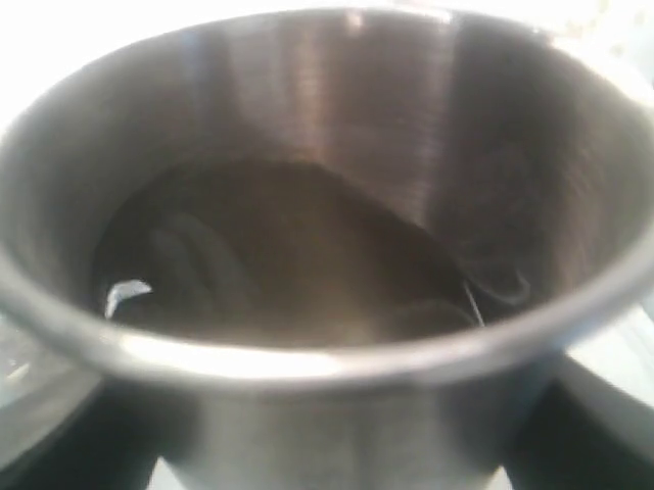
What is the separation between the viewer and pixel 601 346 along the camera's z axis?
1.376 ft

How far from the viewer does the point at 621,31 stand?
0.538m

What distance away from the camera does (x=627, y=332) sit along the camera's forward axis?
444 millimetres

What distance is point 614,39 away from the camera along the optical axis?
0.545 metres
